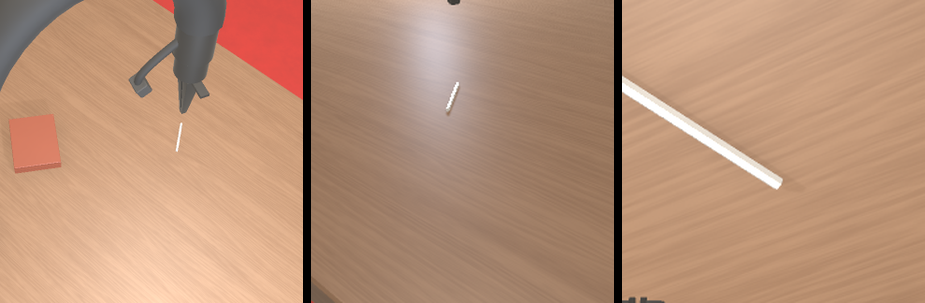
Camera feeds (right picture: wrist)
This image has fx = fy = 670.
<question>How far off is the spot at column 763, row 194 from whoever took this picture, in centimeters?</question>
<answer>around 22.1 cm</answer>
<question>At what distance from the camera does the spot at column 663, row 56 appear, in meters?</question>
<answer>around 0.197 m</answer>
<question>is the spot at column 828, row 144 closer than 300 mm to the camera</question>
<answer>yes</answer>
